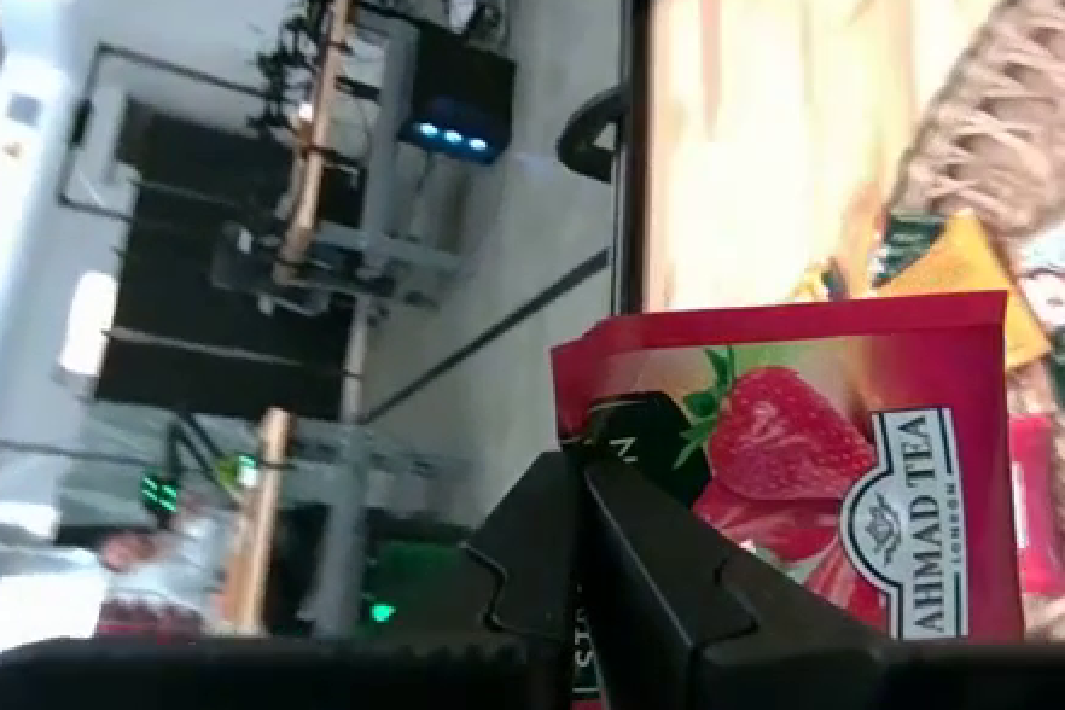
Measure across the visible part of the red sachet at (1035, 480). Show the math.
Real size ≈ 6.5 cm
Edges: (1030, 417), (1046, 595)
Apparent size = sqrt((1046 - 1030)^2 + (595 - 417)^2) = 179 px
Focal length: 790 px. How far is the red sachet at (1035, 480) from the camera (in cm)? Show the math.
Distance = focal length * real size / apparent size = 790 * 6.5 / 179 = 28.7 cm
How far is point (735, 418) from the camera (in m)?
0.107
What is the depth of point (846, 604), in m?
0.106
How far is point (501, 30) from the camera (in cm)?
399.8
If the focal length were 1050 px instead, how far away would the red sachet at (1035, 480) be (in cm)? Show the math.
Distance = focal length * real size / apparent size = 1050 * 6.5 / 179 = 38.1 cm
